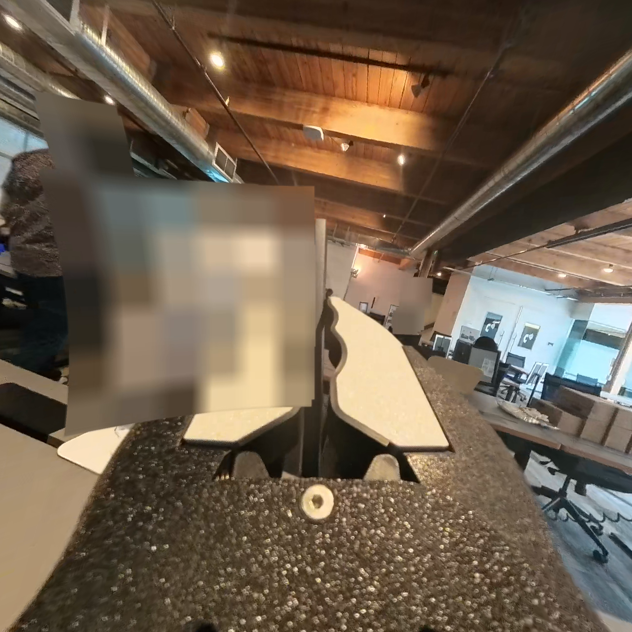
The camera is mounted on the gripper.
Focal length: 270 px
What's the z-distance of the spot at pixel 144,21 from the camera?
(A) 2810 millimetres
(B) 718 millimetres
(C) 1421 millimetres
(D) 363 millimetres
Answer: (A) 2810 millimetres
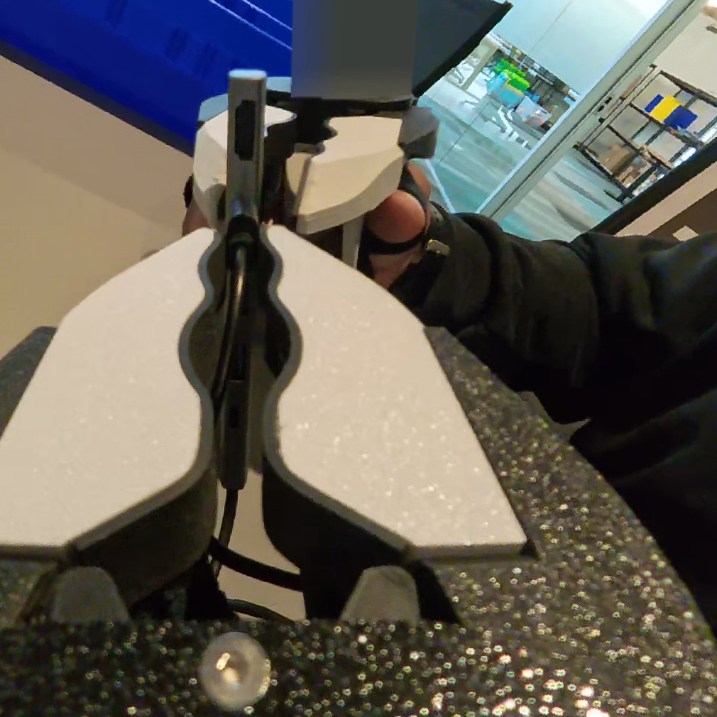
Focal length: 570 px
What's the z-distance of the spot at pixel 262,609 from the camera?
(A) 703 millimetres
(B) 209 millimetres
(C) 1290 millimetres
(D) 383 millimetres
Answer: (B) 209 millimetres
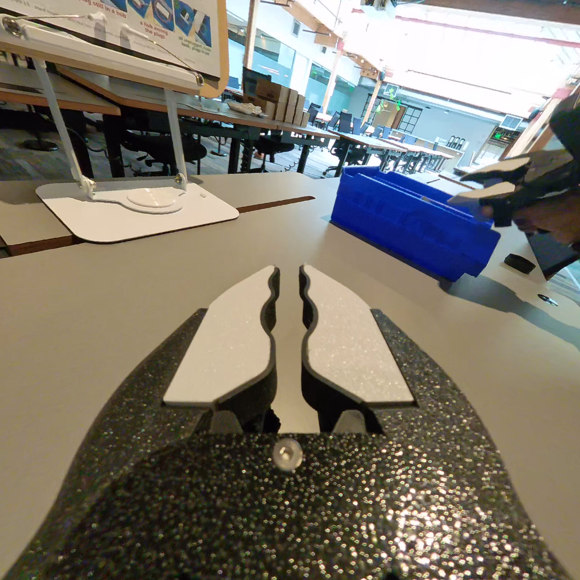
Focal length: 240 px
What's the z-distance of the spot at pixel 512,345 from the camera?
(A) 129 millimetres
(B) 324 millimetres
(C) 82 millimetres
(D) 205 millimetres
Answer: (B) 324 millimetres
